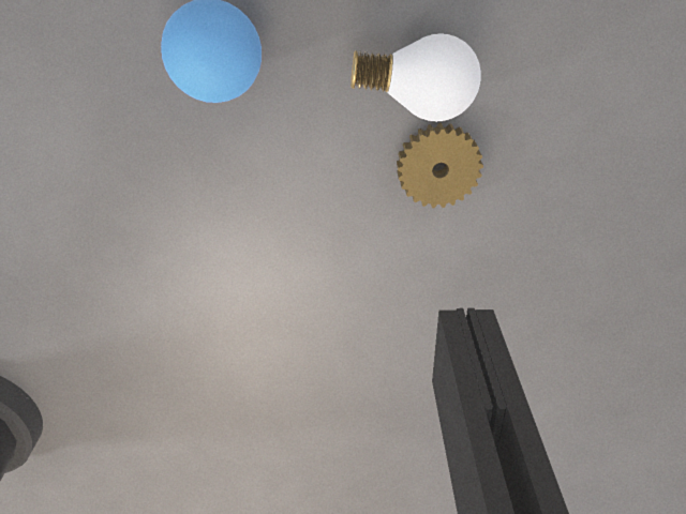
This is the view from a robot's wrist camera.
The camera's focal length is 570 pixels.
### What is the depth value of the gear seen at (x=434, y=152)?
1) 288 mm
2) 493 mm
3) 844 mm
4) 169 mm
1) 288 mm

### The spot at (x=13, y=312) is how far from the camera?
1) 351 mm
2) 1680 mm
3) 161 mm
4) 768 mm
1) 351 mm

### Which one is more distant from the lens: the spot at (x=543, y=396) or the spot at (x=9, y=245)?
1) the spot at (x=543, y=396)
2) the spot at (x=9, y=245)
1) the spot at (x=543, y=396)

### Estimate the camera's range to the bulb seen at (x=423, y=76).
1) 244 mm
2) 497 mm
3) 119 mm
1) 244 mm

